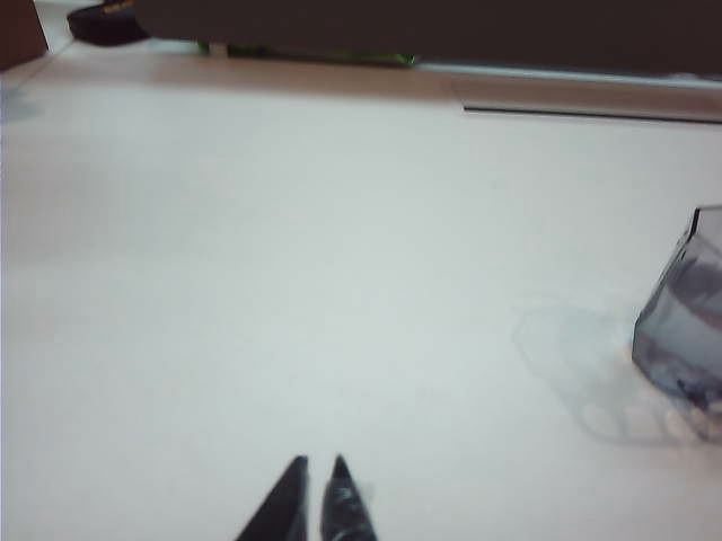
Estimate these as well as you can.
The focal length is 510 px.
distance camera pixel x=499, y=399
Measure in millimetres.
About 309 millimetres.
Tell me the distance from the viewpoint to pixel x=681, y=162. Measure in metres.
About 0.577 metres.
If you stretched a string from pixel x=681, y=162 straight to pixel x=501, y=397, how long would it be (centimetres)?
About 42.8 centimetres.
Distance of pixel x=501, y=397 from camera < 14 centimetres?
No.
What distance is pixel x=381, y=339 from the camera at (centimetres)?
About 33.8 centimetres.
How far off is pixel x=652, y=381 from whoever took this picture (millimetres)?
About 326 millimetres.
